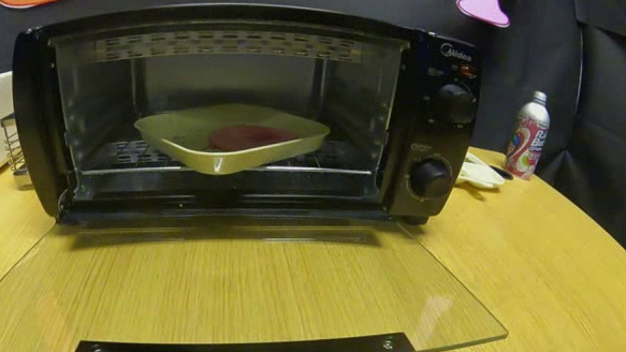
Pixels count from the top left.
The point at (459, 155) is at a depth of 25.0 cm.
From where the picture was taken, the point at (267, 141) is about 27.6 cm away.
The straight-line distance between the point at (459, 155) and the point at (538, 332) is 15.9 cm.
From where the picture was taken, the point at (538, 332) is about 18.5 cm away.
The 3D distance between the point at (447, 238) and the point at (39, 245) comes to 34.0 cm.
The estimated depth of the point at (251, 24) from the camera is 19.3 cm.
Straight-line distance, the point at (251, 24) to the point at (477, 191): 34.6 cm.
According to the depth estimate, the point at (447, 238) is 28.3 cm from the camera.
